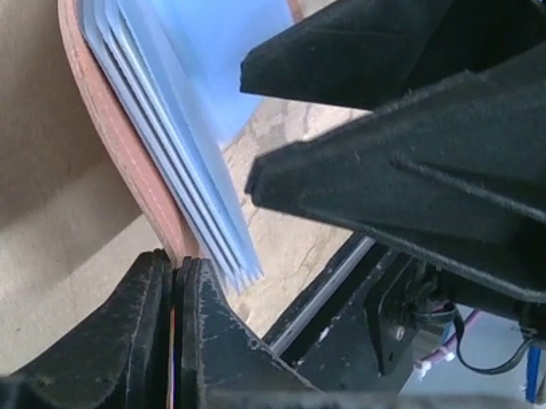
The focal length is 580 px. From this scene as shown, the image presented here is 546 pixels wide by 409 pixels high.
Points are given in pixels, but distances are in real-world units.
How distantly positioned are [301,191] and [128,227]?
78 millimetres

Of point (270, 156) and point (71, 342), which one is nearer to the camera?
point (71, 342)

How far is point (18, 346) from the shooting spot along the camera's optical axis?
0.558ft

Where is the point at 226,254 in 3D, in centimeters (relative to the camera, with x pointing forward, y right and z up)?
(14.9, -1.3, -1.3)

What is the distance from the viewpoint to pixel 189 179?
0.428 feet

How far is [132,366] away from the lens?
0.078 meters

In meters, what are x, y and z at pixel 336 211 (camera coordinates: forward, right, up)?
(0.151, 0.016, -0.002)

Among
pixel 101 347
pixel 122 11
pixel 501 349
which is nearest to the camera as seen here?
pixel 101 347

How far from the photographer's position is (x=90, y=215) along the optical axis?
7.20 inches

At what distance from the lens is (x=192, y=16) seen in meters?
0.185

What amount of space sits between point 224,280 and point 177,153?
0.144 ft

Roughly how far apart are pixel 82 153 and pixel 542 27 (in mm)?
145

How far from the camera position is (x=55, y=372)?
73 mm

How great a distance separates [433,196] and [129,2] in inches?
3.42

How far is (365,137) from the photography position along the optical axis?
0.138 meters

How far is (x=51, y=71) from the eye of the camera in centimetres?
15.9
